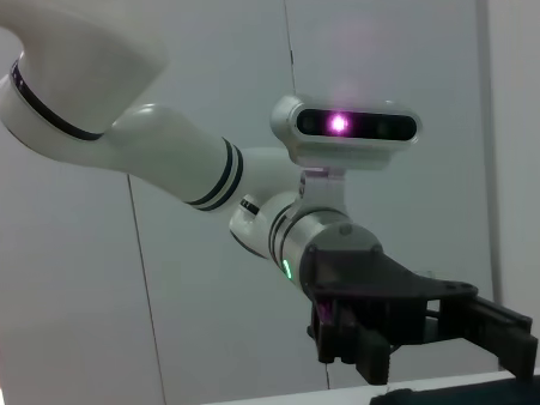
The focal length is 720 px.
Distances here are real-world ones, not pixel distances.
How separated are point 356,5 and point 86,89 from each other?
845 millimetres

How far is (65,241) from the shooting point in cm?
141.6

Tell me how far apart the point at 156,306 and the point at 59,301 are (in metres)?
0.190

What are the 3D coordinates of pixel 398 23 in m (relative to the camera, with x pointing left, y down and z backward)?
(-0.217, -0.303, -1.233)

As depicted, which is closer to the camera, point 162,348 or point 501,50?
point 501,50

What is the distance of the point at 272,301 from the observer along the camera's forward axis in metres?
1.411

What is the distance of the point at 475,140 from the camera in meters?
1.264

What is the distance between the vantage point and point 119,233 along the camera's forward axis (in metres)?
1.402

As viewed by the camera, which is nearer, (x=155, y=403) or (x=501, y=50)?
(x=501, y=50)

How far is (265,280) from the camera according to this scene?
1401 millimetres

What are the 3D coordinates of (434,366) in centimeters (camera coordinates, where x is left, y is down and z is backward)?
(-32.2, 32.2, -140.7)

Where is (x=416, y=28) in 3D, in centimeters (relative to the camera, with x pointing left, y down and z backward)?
(-24.8, -29.5, -123.2)

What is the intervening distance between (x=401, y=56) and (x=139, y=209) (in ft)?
1.828

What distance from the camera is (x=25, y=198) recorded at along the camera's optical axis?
1397mm

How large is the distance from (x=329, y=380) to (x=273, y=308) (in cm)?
19.3

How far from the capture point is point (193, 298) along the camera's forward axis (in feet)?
4.679

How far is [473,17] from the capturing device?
4.001 feet

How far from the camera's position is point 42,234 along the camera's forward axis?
1.415m

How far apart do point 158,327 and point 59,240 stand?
0.256 meters

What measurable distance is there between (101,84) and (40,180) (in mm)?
971
